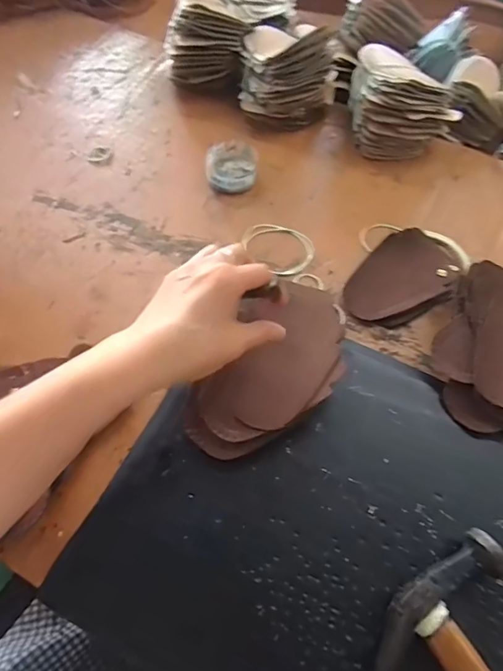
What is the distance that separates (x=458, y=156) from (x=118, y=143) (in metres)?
0.458

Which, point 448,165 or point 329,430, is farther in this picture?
point 448,165

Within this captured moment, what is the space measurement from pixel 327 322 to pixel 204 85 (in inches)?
17.26

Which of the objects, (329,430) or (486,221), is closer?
(329,430)

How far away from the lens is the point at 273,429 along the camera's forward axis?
0.371m

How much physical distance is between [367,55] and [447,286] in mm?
345

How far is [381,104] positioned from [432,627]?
21.50 inches

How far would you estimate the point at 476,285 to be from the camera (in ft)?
1.448

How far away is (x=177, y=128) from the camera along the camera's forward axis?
0.617 metres

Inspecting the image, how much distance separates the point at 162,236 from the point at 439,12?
556mm

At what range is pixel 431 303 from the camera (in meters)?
0.486

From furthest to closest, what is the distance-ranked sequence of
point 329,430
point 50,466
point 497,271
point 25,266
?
point 25,266
point 497,271
point 329,430
point 50,466

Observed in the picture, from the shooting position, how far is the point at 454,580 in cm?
32.3

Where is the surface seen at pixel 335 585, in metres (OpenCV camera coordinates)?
(0.064, 0.190, 0.342)

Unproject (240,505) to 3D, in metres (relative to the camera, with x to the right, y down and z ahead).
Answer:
(-0.009, 0.139, 0.369)

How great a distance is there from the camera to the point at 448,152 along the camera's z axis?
0.613 m

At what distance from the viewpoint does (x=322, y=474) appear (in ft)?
1.249

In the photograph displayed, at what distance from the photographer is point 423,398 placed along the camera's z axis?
1.379 ft

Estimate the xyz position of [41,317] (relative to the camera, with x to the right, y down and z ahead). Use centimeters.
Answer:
(-22.2, -1.9, 47.5)

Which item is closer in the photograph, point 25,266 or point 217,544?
point 217,544

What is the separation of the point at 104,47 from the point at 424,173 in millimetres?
526

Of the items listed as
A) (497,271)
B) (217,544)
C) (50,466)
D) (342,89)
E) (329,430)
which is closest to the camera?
(50,466)

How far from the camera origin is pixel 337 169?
596 millimetres
